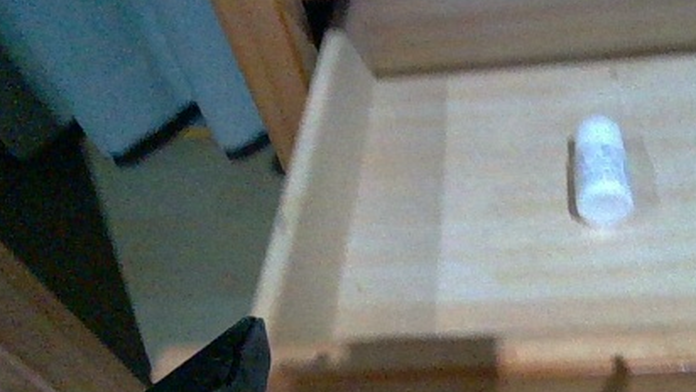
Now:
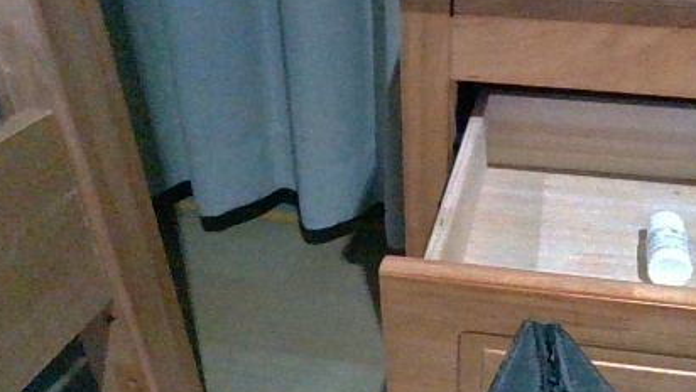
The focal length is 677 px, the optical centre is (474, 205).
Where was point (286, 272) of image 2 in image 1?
[213, 201]
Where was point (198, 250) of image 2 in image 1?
[114, 192]
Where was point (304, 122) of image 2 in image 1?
[181, 31]
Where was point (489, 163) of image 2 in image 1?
[377, 73]
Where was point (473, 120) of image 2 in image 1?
[331, 37]
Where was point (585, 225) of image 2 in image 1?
[500, 146]
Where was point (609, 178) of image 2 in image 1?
[528, 67]
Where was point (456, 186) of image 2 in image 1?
[306, 157]
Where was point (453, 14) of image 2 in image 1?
out of view
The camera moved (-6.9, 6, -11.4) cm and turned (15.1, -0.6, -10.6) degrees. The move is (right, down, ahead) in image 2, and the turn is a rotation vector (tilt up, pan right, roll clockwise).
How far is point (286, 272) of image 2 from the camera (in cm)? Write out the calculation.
Match in image 1: (213, 201)
Lens distortion: small
Corrected for the turn = (213, 201) rotated by (-15.1, 0.6, 10.6) degrees = (203, 333)
Shift in x = 203 − 286 = -83 px
Pixels from centre = 203 − 474 = -271 px
Depth = (focal length × move right − pixels from centre × move ahead) / shift = (677 × (-6.9) − (-271) × (-11.4)) / (-83) = (-4671.3 − 3089.4) / (-83) = -7760.7 / (-83) = 93.5 cm
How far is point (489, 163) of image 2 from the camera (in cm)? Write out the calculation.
Match in image 1: (377, 73)
Lens distortion: small
Corrected for the turn = (377, 73) rotated by (-15.1, 0.6, 10.6) degrees = (395, 238)
Shift in x = 395 − 489 = -94 px
Pixels from centre = 395 − 474 = -79 px
Depth = (focal length × move right − pixels from centre × move ahead) / shift = (677 × (-6.9) − (-79) × (-11.4)) / (-94) = (-4671.3 − 900.6) / (-94) = -5571.9 / (-94) = 59.3 cm
